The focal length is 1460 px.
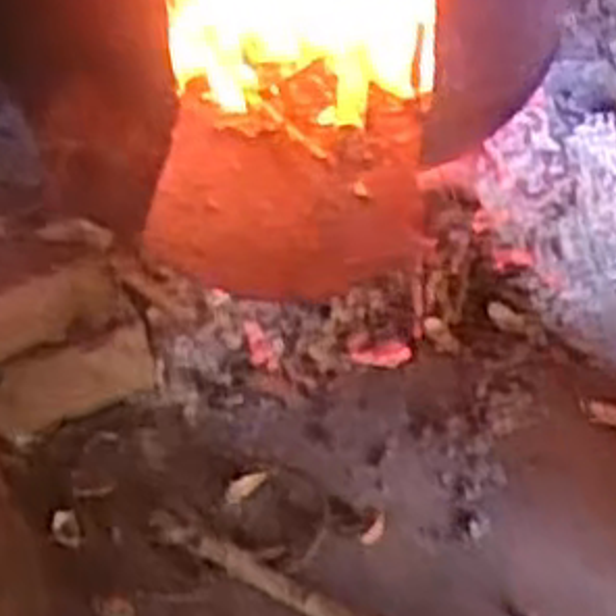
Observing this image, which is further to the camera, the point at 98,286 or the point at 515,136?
the point at 515,136

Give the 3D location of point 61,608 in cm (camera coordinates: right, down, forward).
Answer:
(-14.0, 17.1, 83.6)

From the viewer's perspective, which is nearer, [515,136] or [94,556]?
[94,556]

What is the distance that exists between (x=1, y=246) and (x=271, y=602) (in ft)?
0.869

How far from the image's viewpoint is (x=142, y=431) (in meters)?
0.935

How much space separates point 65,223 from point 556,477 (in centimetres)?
34.1

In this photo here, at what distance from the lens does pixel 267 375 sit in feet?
3.182

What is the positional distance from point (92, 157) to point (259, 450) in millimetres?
228

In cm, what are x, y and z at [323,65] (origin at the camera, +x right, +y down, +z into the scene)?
(1.0, -15.0, 89.4)

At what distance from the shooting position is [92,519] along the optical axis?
88.9 cm

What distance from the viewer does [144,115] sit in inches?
40.48

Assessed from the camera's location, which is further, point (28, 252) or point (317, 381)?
point (317, 381)

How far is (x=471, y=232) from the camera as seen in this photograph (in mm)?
994

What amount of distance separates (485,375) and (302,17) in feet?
0.883

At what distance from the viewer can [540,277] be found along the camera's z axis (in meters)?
1.003

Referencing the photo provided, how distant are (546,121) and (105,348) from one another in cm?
37.3

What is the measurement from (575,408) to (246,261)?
0.891ft

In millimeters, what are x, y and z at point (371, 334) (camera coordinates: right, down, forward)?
(43, 17, 980)

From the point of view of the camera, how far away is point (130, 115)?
101.9 cm

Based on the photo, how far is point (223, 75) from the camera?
2.859ft

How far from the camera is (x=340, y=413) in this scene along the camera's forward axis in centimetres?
95.4
